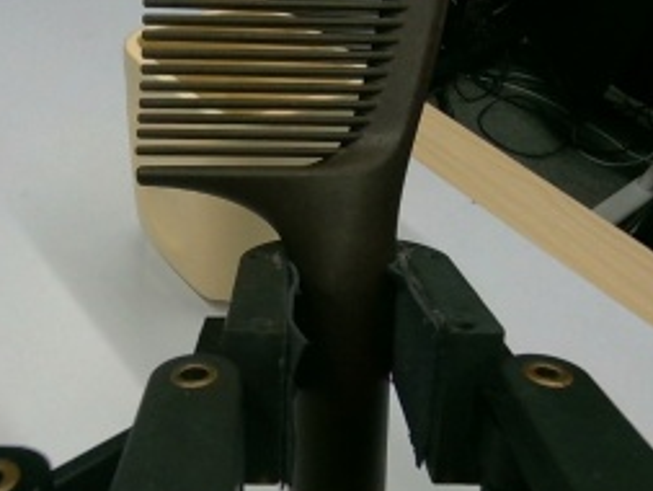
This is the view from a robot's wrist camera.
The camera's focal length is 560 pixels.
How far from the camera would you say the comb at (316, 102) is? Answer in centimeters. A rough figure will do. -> 8
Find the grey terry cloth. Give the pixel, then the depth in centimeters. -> no grey terry cloth visible
